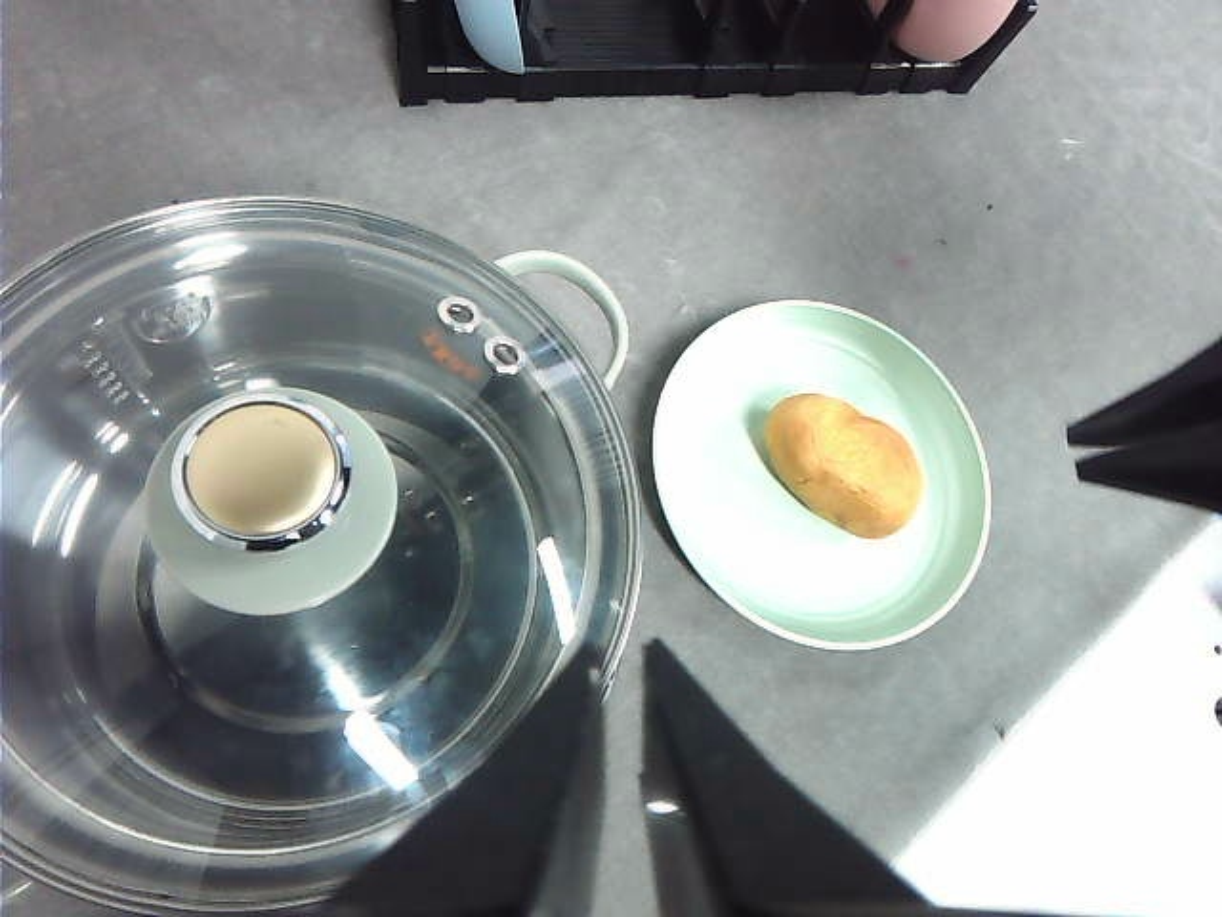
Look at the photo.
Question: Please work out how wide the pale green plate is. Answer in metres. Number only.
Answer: 0.205

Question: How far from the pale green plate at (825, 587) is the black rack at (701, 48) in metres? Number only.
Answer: 0.350

